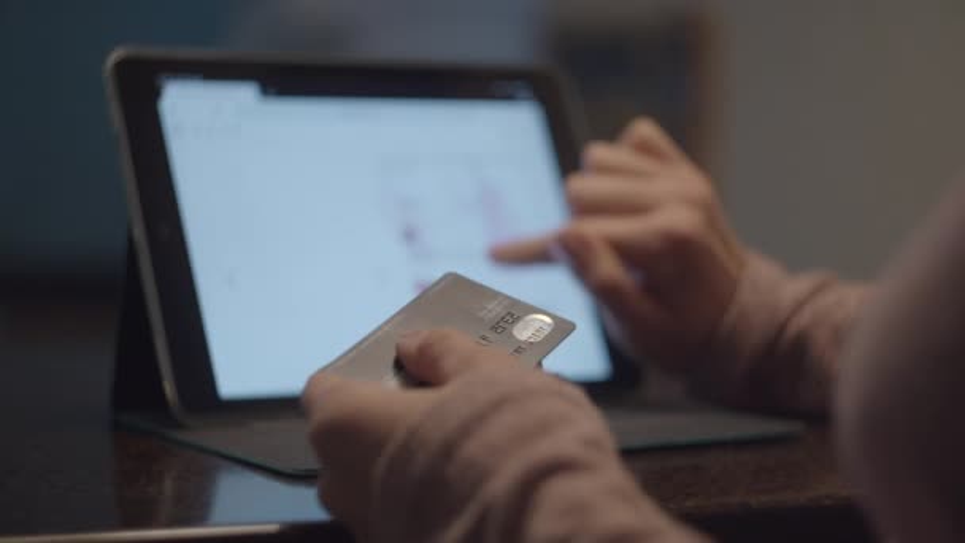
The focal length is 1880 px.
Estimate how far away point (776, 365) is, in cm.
73.7
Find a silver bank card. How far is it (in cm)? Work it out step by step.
Pixel: (461, 316)
Opposite edges: (324, 370), (572, 323)
Size in the image = √((572 - 324)² + (370 - 323)²) = 252 px
Actual size ≈ 7.6 cm
Distance from the camera = focal length × actual size / size in the image = 1880 × 7.6 / 252 = 56.7 cm
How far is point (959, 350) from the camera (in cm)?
42.6
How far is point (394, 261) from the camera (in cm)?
68.5
